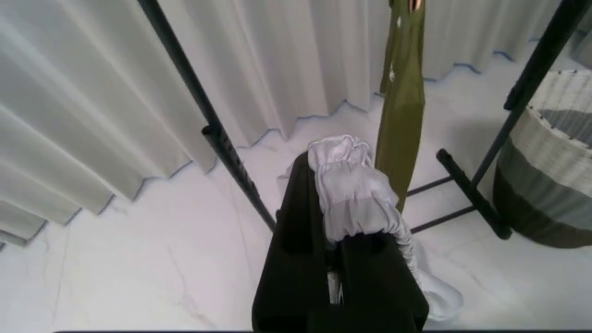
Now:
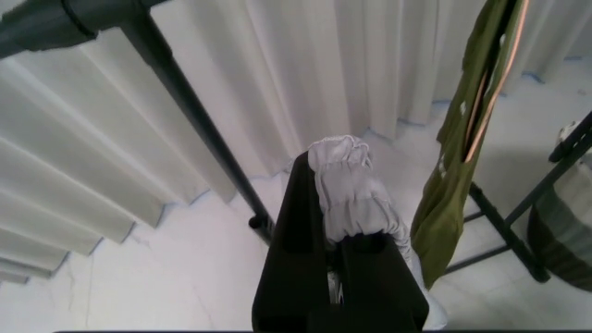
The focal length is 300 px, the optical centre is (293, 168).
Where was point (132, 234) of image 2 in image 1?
[111, 205]
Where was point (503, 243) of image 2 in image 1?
[470, 204]
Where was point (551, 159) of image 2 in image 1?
[506, 107]
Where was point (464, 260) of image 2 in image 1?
[433, 220]
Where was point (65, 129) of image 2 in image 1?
[42, 86]
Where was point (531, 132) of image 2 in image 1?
[499, 106]
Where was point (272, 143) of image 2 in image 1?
[250, 114]
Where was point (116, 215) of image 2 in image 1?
[94, 185]
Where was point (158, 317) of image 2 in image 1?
[133, 283]
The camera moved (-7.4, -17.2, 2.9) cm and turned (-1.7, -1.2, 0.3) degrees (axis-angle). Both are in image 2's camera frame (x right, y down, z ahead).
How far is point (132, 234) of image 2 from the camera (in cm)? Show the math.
Same point in image 1: (111, 205)
Lens distortion: small
With the camera's turn undone = (111, 205) rotated by (1.7, 1.2, -0.3) degrees = (120, 197)
Disparity in y = 197 − 234 = -37 px
Pixels from centre = 197 − 168 = 29 px
Depth = (focal length × move down − pixels from centre × move ahead) ÷ disparity = (300 × (-17.2) − 29 × 2.9) ÷ (-37) = (-5160 − 84.1) ÷ (-37) = -5244.1 ÷ (-37) = 141.7 cm
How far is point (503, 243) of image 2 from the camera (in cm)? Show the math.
Same point in image 1: (470, 204)
Lens distortion: small
With the camera's turn undone = (470, 204) rotated by (1.7, 1.2, -0.3) degrees = (478, 194)
Disparity in y = 194 − 243 = -49 px
Pixels from centre = 194 − 168 = 26 px
Depth = (focal length × move down − pixels from centre × move ahead) ÷ disparity = (300 × (-17.2) − 26 × 2.9) ÷ (-49) = (-5160 − 75.4) ÷ (-49) = -5235.4 ÷ (-49) = 106.8 cm
